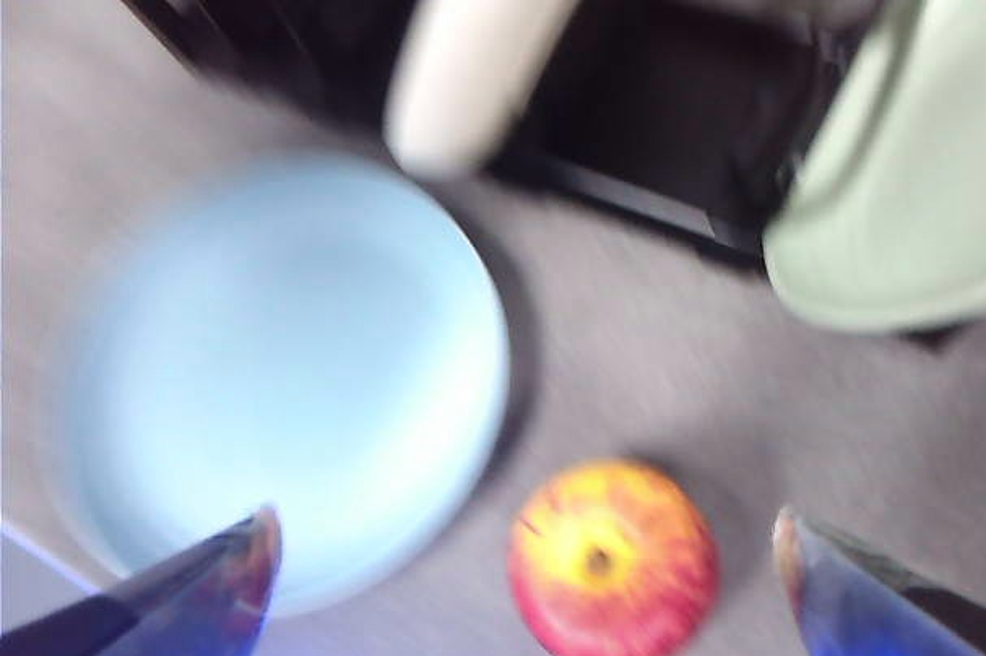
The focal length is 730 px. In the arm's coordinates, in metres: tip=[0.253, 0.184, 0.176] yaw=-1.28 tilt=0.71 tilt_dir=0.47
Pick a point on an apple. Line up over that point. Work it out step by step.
Apple: at (616, 562)
Going straight down, the gripper lands at: (579, 574)
Error right in the image ≈ 0.013 m
Error up in the image ≈ 0.004 m
Image right, in the arm's axes = (cos(yaw), sin(yaw)) = (cos(-1.28), sin(-1.28)) = (0.287, -0.958)
Image up, in the arm's axes = (-sin(yaw), cos(yaw)) = (0.958, 0.287)
Move = error right × image right + error up × image up = 0.013 × (0.287, -0.958) + 0.004 × (0.958, 0.287) = (0.008, -0.011) m
New position = tip + move = (0.253, 0.184) + (0.008, -0.011) = (0.261, 0.173) m
Length of the move = √(0.008² + (-0.011)²) = 0.014 m
Lined up to begin with (within 0.02 m)? 0.014 < 0.02, so yes
